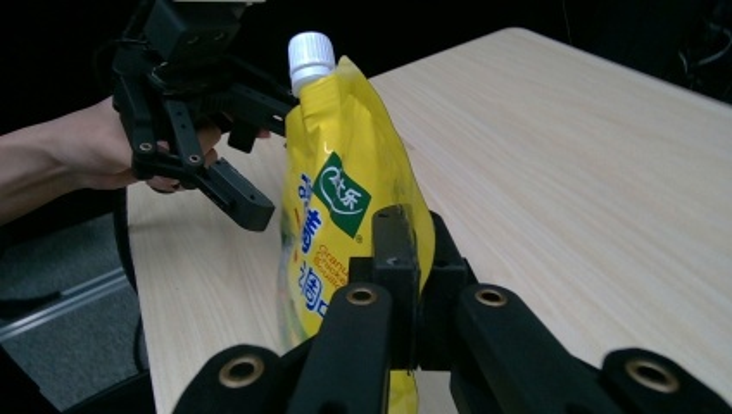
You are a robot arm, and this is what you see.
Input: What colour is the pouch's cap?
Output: The cap is white.
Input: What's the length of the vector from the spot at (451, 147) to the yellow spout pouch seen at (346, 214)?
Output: 31.0 centimetres
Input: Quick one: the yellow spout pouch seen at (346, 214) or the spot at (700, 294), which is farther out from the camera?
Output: The spot at (700, 294)
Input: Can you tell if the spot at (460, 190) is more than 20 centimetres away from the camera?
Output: Yes
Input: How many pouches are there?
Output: One pouch.
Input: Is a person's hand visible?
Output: Yes, a hand is visible on the left.
